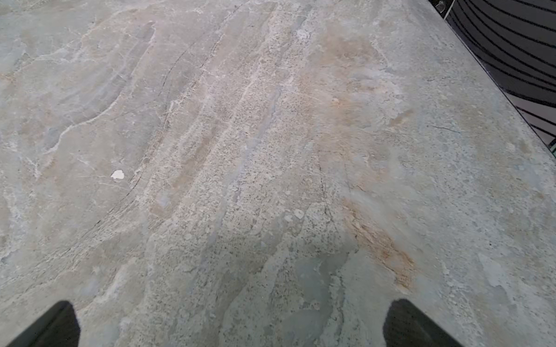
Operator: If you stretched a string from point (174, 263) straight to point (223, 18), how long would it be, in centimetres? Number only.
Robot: 25.7
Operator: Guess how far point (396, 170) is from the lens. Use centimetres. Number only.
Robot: 24.4
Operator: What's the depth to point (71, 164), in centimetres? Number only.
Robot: 19.8
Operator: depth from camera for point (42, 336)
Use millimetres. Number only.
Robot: 76
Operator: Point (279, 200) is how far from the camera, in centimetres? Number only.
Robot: 21.2
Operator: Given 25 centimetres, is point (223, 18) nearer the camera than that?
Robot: no
